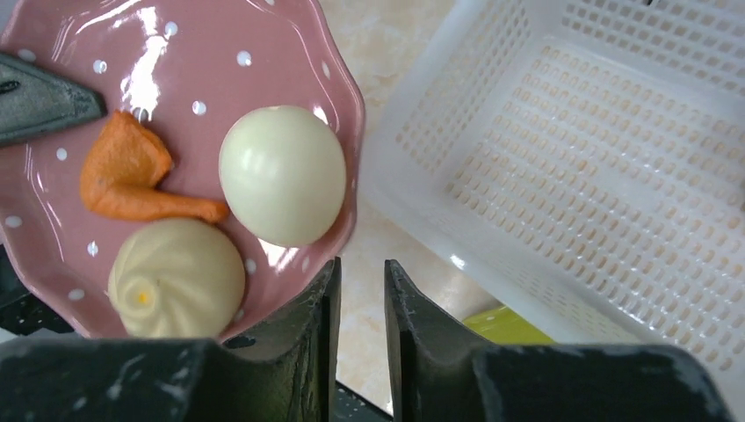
Input: Should a person facing the camera turn left to look at the basket at (554,153)?
Output: yes
Input: If this photo were printed on thin paper, held up to a light and viewed from the back, on which side would the basket at (554,153) be: right or left?
Output: left
Input: To set a cup down right next to the pink dotted plate at (190,61), which side of the image should it go on, left or right?
Output: left
